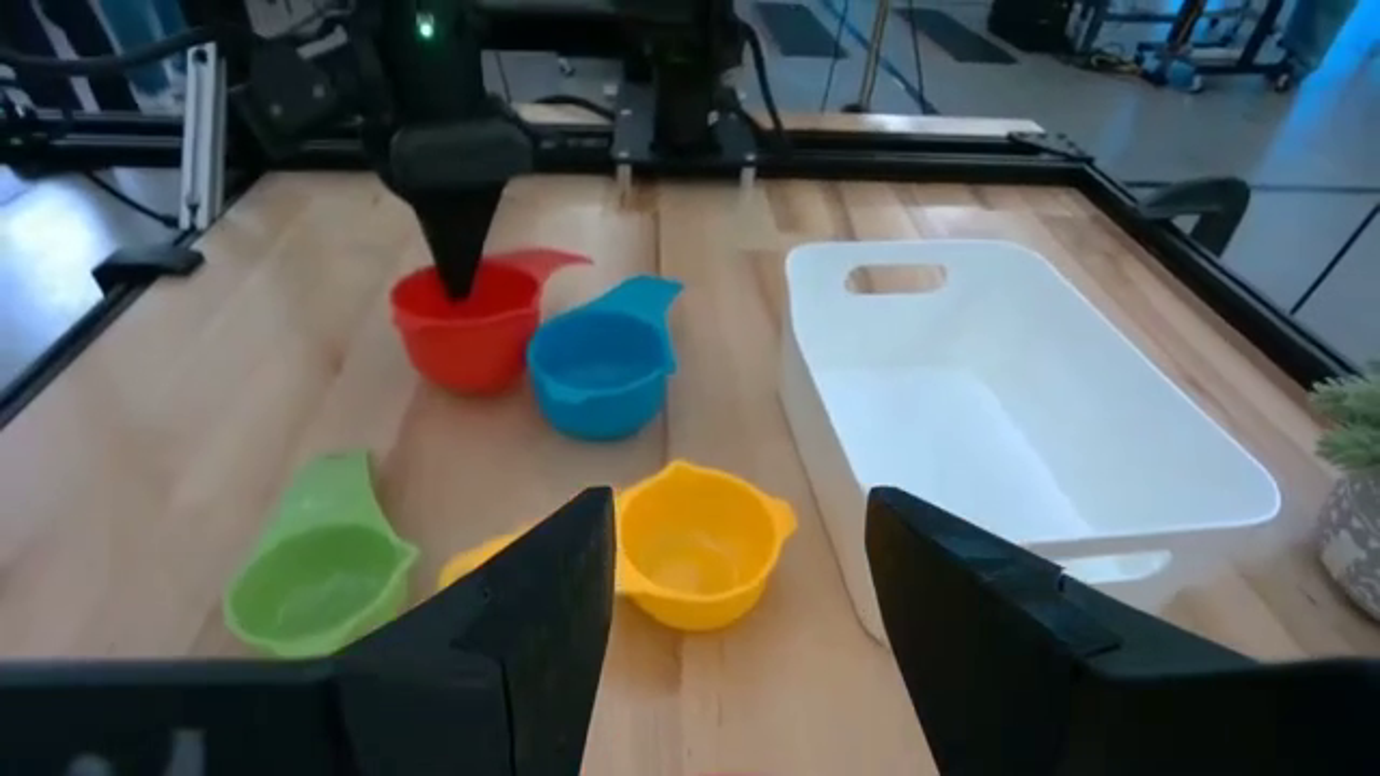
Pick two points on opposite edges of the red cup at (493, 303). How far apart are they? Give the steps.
Physical size ≈ 7.4 cm
Edge pixels: (485, 257), (510, 387)
Size in pixels = √((510 − 485)² + (387 − 257)²) = 132 px
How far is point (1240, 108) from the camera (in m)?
3.653
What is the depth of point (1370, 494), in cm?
29.0
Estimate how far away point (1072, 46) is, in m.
4.251
